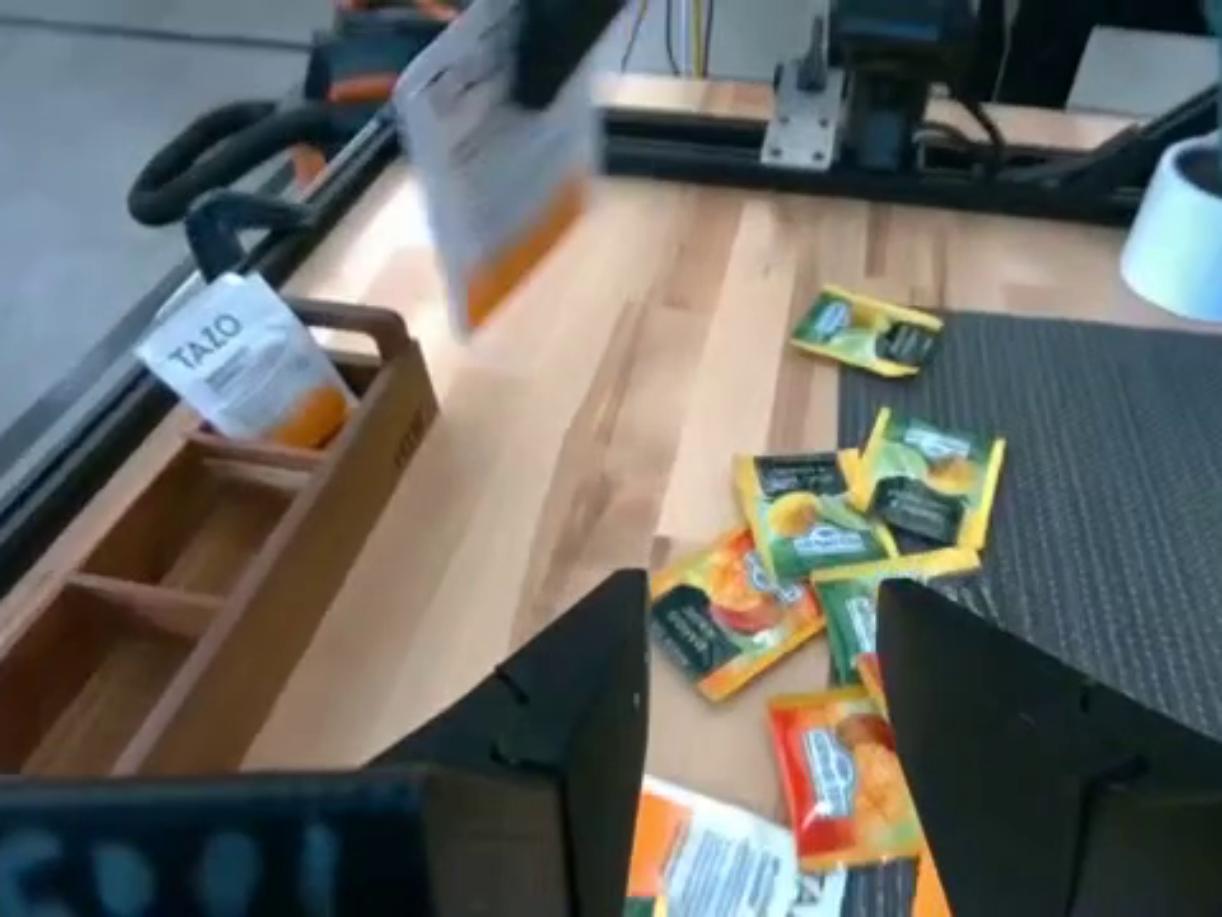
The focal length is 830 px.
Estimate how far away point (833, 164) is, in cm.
58.7
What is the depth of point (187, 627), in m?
0.317
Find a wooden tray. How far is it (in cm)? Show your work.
Pixel: (118, 673)
Opposite edges: (109, 508), (289, 674)
Apparent size = √((289 - 109)² + (674 - 508)²) = 245 px
Real size ≈ 10.1 cm
Distance = focal length · real size / apparent size = 830 · 10.1 / 245 = 34.2 cm
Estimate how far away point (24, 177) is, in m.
2.296
